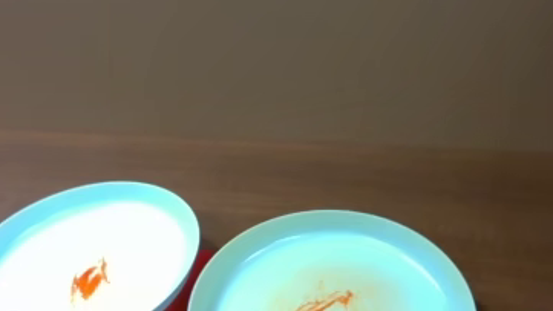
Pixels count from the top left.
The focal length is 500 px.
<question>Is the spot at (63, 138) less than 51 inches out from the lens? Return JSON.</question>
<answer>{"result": true}</answer>
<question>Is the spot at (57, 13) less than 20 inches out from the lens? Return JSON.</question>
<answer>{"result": false}</answer>
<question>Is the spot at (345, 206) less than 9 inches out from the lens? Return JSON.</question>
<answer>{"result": false}</answer>
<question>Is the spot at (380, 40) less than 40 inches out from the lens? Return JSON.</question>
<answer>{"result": true}</answer>
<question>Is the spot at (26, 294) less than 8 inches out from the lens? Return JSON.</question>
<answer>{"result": false}</answer>
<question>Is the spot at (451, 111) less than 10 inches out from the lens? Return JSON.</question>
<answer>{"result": false}</answer>
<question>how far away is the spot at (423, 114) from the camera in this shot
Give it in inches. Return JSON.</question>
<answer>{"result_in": 23.7}</answer>
